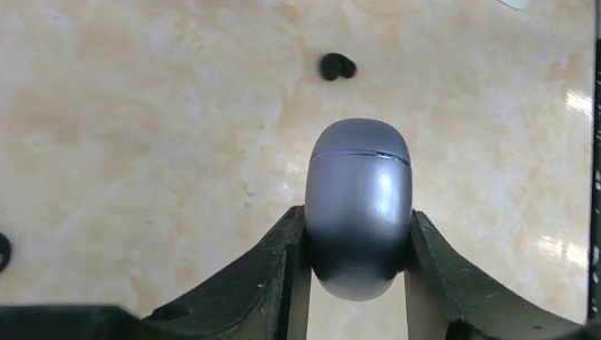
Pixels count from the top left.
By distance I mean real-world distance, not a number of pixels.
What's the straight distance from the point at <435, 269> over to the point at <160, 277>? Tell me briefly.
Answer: Close to 22.5 centimeters.
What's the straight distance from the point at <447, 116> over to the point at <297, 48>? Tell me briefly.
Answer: Close to 12.5 centimeters.
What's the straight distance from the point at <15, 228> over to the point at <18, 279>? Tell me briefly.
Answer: Close to 2.7 centimeters.
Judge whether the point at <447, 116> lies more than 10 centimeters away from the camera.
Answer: yes
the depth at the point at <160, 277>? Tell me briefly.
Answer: 28.9 centimeters, roughly.
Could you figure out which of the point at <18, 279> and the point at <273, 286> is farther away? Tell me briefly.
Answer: The more distant is the point at <18, 279>.
